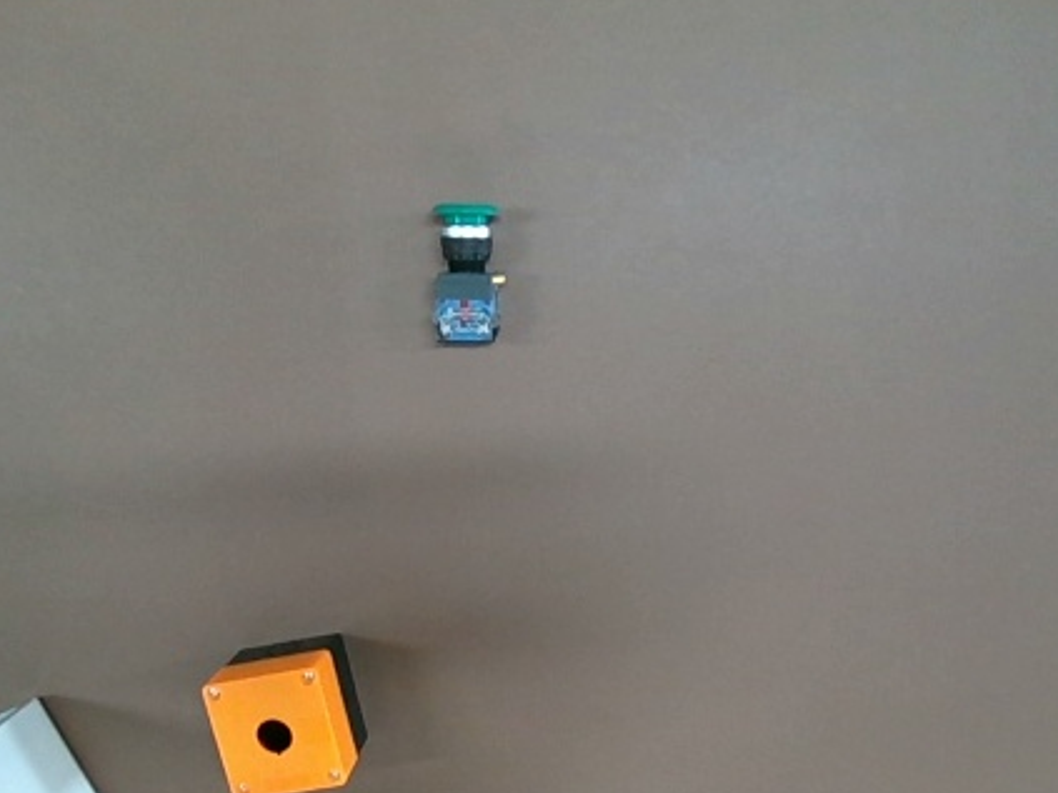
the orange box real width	0.09m
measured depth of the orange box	0.57m
